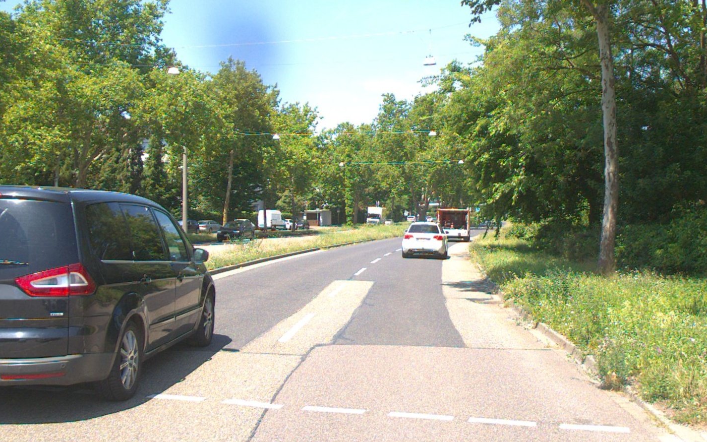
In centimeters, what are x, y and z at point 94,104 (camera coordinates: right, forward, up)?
(-1480, 4661, 637)

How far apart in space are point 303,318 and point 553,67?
19.4 metres

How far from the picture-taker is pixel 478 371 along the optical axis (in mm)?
7664

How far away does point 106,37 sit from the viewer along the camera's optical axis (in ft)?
162

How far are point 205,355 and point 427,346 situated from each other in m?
2.53

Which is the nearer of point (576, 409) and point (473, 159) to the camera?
point (576, 409)

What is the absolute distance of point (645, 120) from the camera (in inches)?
843

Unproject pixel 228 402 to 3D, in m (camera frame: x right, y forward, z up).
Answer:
(-0.99, 6.43, -1.38)

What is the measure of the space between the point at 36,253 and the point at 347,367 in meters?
3.52

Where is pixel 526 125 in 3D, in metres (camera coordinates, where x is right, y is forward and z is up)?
(6.25, 28.63, 3.28)

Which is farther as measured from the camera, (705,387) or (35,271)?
(705,387)

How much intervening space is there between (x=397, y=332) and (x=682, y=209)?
588 inches

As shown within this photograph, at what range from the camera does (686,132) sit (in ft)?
67.2

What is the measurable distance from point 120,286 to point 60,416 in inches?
40.6

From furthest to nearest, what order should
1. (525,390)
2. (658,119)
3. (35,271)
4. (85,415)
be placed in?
(658,119) → (525,390) → (85,415) → (35,271)

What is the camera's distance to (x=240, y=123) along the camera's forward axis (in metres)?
65.7

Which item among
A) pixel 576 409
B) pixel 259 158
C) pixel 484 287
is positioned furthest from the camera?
pixel 259 158

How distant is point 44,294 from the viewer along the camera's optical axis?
5225mm

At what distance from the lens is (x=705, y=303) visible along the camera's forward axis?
1071 centimetres

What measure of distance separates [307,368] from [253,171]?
6521 cm

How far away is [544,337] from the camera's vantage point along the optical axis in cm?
1015

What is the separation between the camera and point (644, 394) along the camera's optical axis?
21.8 ft

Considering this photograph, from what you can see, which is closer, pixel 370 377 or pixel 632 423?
pixel 632 423
